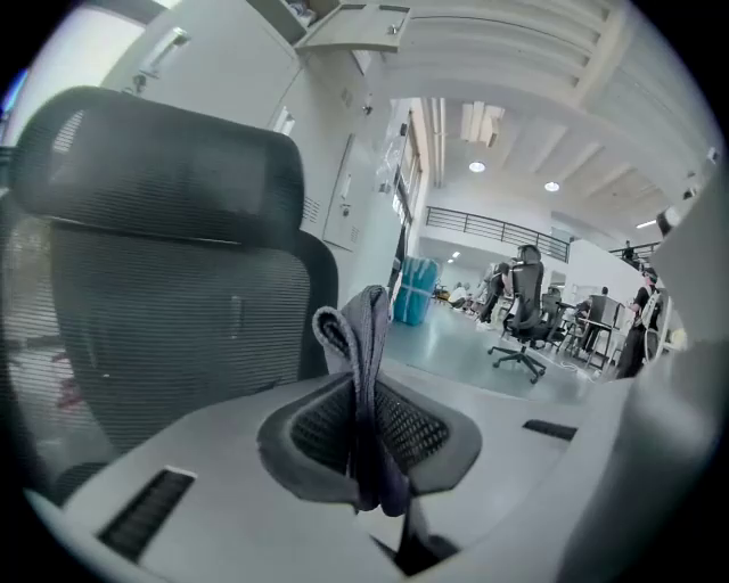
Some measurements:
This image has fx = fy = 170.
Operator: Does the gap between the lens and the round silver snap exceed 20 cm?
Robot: I can't tell, because I don't see any round silver snap.
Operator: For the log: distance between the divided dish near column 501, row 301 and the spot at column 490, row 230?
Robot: This photo doesn't show any divided dish.
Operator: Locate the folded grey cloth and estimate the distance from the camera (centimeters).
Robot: column 362, row 343, 10.5 cm
